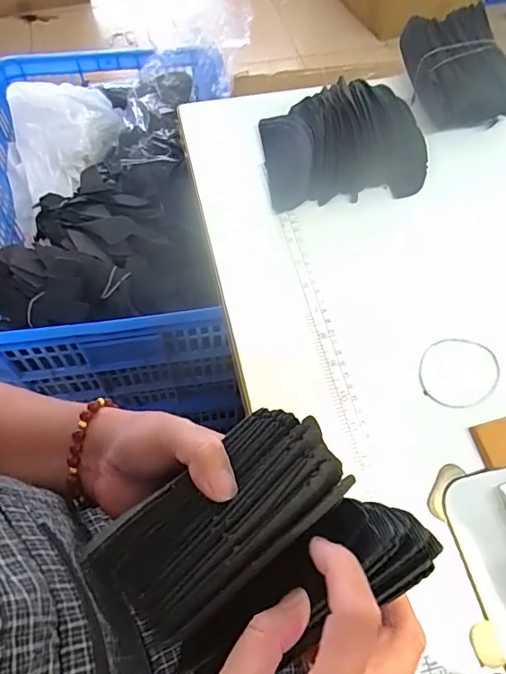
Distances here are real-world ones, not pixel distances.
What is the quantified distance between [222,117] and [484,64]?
27.5cm

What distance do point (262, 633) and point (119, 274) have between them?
0.553 metres

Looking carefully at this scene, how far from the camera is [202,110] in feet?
1.809

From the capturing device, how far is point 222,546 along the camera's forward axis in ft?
0.797

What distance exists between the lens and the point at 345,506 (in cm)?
25.5

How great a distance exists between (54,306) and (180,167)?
317 mm

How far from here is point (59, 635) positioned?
0.623 feet

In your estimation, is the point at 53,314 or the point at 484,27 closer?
the point at 484,27

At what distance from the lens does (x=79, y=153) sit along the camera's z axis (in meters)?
0.837

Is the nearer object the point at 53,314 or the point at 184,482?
the point at 184,482

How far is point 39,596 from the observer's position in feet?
0.607

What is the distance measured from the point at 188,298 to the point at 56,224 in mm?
224

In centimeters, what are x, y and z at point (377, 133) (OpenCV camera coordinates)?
(12.1, -19.9, 48.6)

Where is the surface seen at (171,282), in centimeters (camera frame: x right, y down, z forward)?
(-11.4, -7.6, 70.1)

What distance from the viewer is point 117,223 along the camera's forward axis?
71.9cm

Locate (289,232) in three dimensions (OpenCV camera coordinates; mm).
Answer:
(33, -95, 452)

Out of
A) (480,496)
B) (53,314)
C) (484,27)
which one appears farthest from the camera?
(53,314)

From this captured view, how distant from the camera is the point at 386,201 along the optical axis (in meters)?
0.476

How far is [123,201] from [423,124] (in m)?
0.457

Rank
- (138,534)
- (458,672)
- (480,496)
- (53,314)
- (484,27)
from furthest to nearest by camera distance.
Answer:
(53,314) → (484,27) → (480,496) → (458,672) → (138,534)

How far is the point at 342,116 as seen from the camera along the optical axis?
47.5 centimetres

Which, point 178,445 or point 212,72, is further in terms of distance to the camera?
point 212,72
